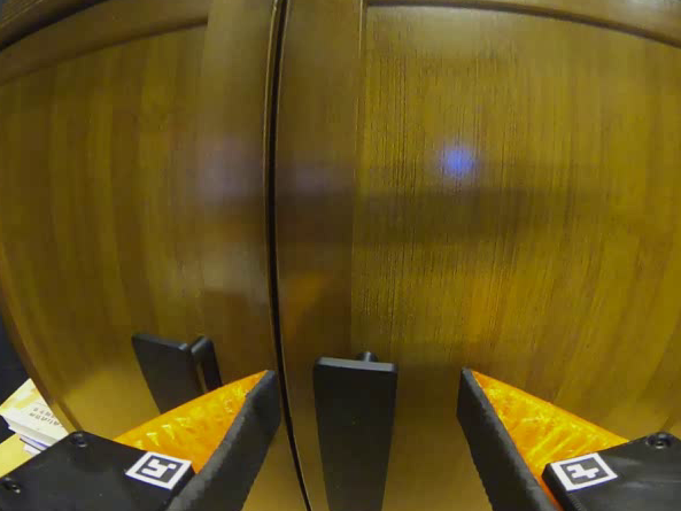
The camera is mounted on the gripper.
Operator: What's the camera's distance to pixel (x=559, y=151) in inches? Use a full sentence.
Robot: The estimated depth of pixel (x=559, y=151) from the camera is 5 in.
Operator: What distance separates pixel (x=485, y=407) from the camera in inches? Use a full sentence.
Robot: From the viewpoint of this photo, pixel (x=485, y=407) is 4 in away.
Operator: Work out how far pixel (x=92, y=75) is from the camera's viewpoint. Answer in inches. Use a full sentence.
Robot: Relative to the camera, pixel (x=92, y=75) sits at a depth of 6 in.
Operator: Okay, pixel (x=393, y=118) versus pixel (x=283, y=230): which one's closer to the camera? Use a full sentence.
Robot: Measured from the camera, the closer of pixel (x=393, y=118) and pixel (x=283, y=230) is pixel (x=393, y=118).
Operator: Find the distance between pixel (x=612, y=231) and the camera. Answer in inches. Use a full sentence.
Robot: Pixel (x=612, y=231) lies at roughly 5 in from the camera.
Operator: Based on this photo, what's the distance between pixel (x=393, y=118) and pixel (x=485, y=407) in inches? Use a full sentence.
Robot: Measured point to point, pixel (x=393, y=118) and pixel (x=485, y=407) are 5 in apart.
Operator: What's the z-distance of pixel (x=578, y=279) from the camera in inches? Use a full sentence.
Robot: The camera is separated from pixel (x=578, y=279) by 5 in.
